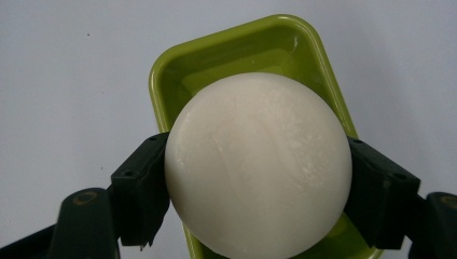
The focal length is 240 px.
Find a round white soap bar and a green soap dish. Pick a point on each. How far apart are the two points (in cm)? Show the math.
Round white soap bar: at (259, 164), depth ~ 7.1 cm
Green soap dish: at (272, 45), depth ~ 13.6 cm
Gap across the image ~ 6.1 cm
Depth gap = 13.6 - 7.1 = 6.5 cm
Straight-line distance = sqrt(gap across the image**2 + depth gap**2) = sqrt(6.1**2 + 6.5**2) = 8.9 cm
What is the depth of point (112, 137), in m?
0.158
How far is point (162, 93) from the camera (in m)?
0.123
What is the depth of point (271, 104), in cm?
7.4
